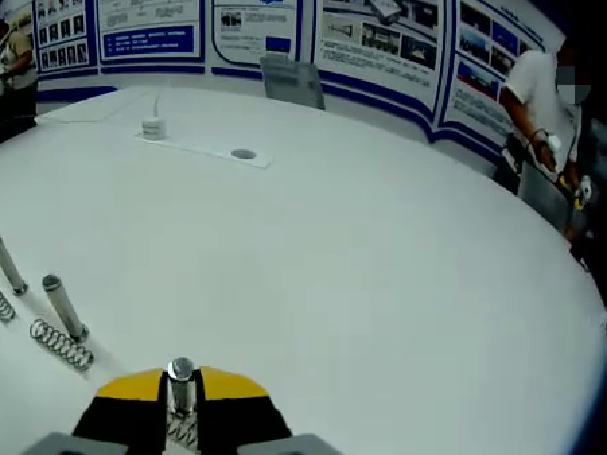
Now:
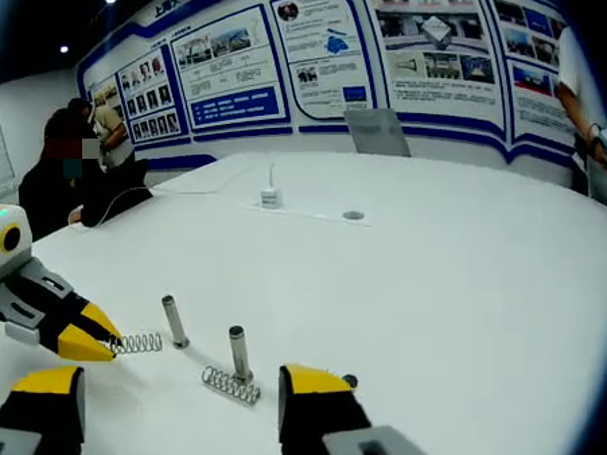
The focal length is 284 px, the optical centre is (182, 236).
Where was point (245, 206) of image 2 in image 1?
[126, 136]
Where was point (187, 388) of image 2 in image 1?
[16, 344]
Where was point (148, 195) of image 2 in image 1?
[32, 124]
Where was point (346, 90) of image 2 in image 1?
[269, 40]
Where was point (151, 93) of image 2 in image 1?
[65, 22]
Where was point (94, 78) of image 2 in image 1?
[11, 5]
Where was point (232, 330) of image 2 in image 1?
[46, 280]
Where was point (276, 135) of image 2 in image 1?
[187, 73]
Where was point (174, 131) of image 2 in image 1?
[82, 61]
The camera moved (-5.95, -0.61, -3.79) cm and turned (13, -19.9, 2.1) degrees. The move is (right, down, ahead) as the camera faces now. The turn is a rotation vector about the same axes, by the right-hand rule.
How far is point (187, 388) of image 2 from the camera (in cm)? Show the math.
Match in image 1: (16, 344)
Lens distortion: too large to triangulate
Depth ≈ 21.9 cm
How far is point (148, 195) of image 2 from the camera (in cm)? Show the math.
Match in image 1: (32, 124)
Lens distortion: too large to triangulate
Depth ≈ 85.2 cm
